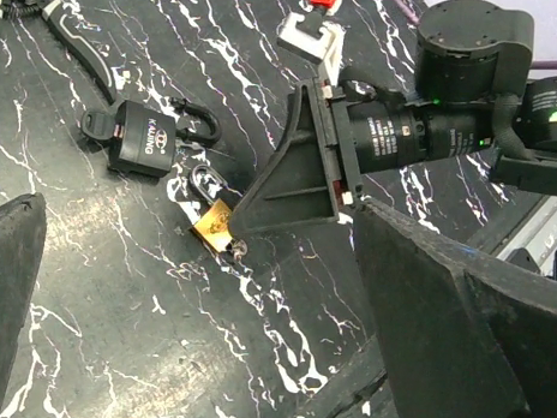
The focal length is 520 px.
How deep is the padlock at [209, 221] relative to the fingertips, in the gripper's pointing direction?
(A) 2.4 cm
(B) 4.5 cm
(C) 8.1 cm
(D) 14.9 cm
D
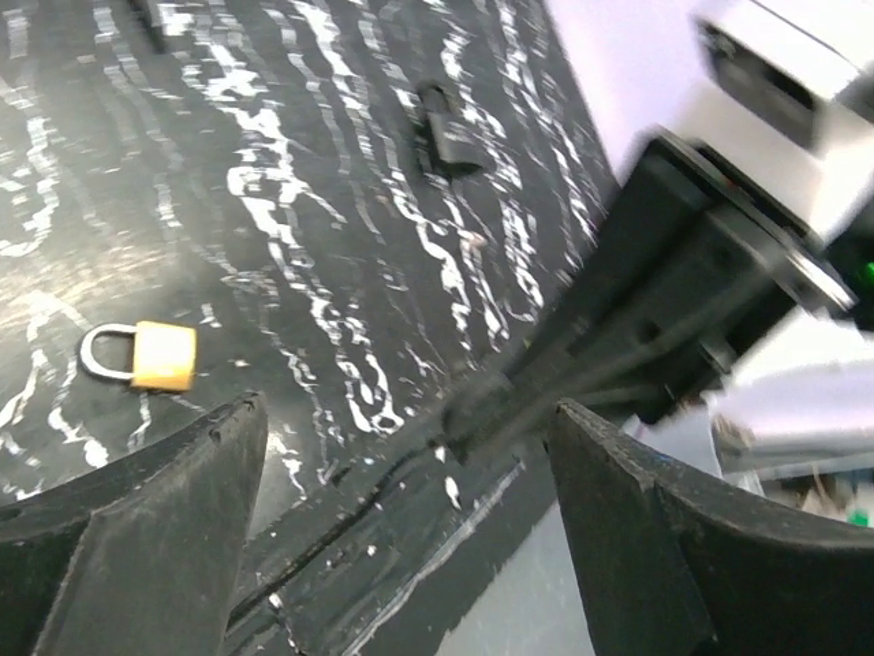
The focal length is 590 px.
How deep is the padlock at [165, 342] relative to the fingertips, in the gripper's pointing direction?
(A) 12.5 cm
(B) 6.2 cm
A
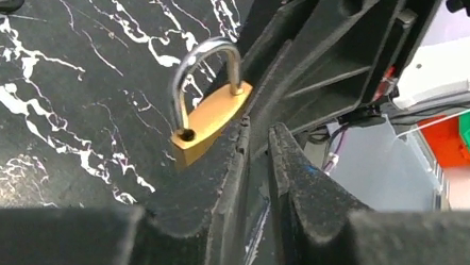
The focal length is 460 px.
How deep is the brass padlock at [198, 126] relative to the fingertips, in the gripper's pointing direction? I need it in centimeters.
0.7 cm.
